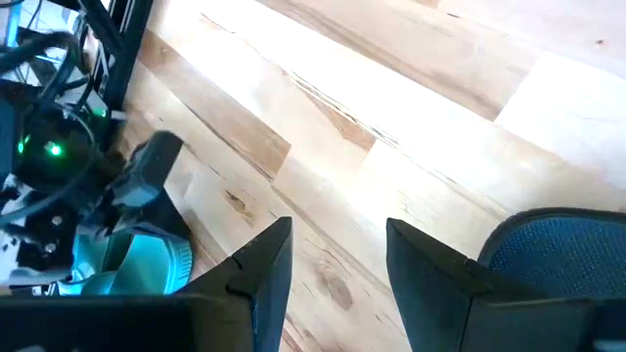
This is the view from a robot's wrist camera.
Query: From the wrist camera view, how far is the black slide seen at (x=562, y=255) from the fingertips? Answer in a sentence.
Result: The black slide seen at (x=562, y=255) is 0.104 m away.
